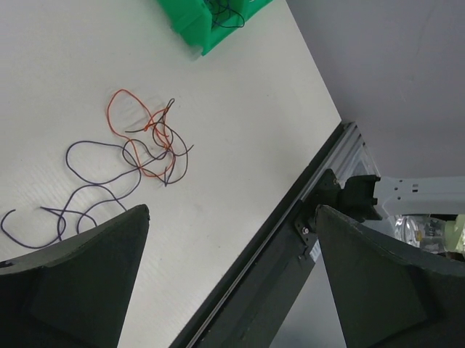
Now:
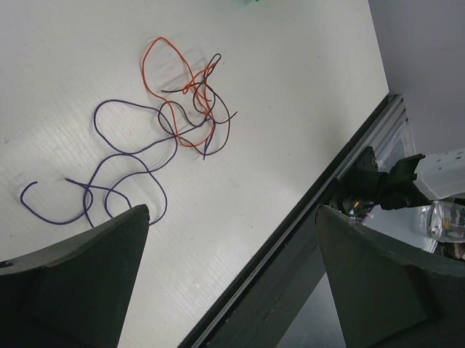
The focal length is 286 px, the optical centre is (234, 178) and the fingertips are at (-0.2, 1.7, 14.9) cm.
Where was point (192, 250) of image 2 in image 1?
[162, 270]
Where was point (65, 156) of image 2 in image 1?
[40, 189]
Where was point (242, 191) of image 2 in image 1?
[206, 214]
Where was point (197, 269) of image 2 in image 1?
[169, 288]
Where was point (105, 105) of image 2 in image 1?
[76, 145]
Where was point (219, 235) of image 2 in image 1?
[187, 256]
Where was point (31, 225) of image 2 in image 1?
[10, 250]
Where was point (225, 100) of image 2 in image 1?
[181, 135]
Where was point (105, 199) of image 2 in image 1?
[77, 225]
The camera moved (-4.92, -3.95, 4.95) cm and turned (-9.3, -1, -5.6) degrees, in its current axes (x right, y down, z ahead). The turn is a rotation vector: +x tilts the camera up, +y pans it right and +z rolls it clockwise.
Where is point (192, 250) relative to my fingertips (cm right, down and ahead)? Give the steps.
Same point in image 1: (162, 270)
Lens distortion: small
Without the rotation = (162, 270) rotated by (9.3, 1, 5.6) degrees = (164, 214)
Parallax in y = 214 - 250 = -36 px
Pixels from centre = 214 - 178 = 36 px
Depth = (focal length * move down - pixels from centre * move ahead) / parallax = (286 * (-3.95) - 36 * 4.95) / (-36) = (-1129.7 - 178.2) / (-36) = -1307.9 / (-36) = 36.3 cm
Right of the camera = (x - centre x) * depth / focal length = (192 - 234) * 36.3 / 286 = -5.3 cm
Down from the camera = (y - centre y) * depth / focal length = (250 - 178) * 36.3 / 286 = 9.1 cm
From the fingertips = (right, down, depth) - fingertips = (-5.3, 9.1, 36.3) - (-0.2, 1.7, 14.9) = (-5.1, 7.4, 21.4) cm
If I closed now, would that point be between the fingertips? no
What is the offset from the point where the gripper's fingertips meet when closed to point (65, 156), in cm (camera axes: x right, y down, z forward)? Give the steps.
Same point in image 1: (40, 189)
Lens distortion: small
Without the rotation = (40, 189) rotated by (9.3, 1, 5.6) degrees = (47, 124)
Parallax in y = 124 - 156 = -32 px
Pixels from centre = 124 - 178 = -54 px
Depth = (focal length * move down - pixels from centre * move ahead) / parallax = (286 * (-3.95) - (-54) * 4.95) / (-32) = (-1129.7 - (-267.3)) / (-32) = -862.4 / (-32) = 26.9 cm
Right of the camera = (x - centre x) * depth / focal length = (65 - 234) * 26.9 / 286 = -15.9 cm
Down from the camera = (y - centre y) * depth / focal length = (156 - 178) * 26.9 / 286 = -2.1 cm
From the fingertips = (right, down, depth) - fingertips = (-15.9, -2.1, 26.9) - (-0.2, 1.7, 14.9) = (-15.7, -3.8, 12.0) cm
If I closed now, would that point be between the fingertips? no
